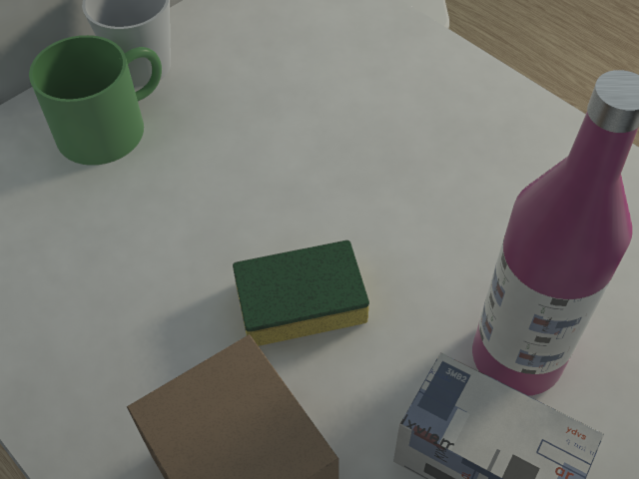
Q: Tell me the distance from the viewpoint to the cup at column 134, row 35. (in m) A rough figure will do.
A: 0.79 meters.
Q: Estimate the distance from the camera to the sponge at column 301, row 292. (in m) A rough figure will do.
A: 0.67 meters.
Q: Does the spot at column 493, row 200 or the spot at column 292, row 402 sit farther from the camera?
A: The spot at column 493, row 200.
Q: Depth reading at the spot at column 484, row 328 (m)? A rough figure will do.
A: 0.62 meters.
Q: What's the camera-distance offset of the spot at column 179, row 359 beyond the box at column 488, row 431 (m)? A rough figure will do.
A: 0.12 meters.
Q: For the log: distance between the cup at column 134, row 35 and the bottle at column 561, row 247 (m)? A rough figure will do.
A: 0.49 meters.
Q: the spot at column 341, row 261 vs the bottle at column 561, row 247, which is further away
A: The spot at column 341, row 261.
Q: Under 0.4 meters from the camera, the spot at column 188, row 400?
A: No.
